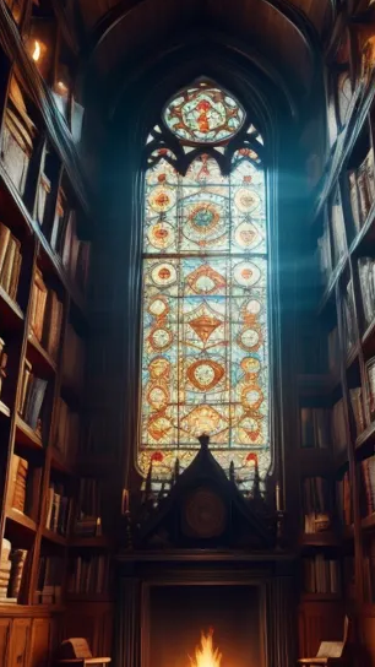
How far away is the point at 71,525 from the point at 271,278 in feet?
8.88

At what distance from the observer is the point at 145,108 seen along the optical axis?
7.30 m

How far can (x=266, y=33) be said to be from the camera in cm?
717

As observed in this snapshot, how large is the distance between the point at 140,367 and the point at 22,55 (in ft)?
9.30

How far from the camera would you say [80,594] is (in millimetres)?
5516

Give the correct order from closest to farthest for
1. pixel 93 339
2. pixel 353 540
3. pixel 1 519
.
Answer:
pixel 1 519 → pixel 353 540 → pixel 93 339

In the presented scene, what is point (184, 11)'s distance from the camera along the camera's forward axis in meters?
7.35

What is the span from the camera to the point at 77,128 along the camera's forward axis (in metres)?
6.24

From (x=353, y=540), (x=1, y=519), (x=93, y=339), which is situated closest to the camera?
(x=1, y=519)

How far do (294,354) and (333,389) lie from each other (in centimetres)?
51

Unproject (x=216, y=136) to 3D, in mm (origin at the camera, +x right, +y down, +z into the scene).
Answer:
(295, -2015, 7320)

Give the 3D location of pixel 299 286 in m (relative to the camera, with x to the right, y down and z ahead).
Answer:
(1.01, -0.43, 6.45)

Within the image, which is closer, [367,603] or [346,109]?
[367,603]

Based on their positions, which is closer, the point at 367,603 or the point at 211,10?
the point at 367,603

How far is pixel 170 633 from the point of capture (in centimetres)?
543

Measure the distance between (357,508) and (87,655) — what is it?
2.05m

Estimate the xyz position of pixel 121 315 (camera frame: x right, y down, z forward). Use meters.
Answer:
(-0.58, -0.16, 6.43)

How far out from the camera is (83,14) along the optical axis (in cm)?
655

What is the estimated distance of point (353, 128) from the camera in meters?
5.10

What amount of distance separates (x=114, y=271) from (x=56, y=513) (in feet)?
7.43

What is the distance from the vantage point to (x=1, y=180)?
4188mm

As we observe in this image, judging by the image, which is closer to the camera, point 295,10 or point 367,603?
point 367,603

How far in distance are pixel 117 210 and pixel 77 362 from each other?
1.61m
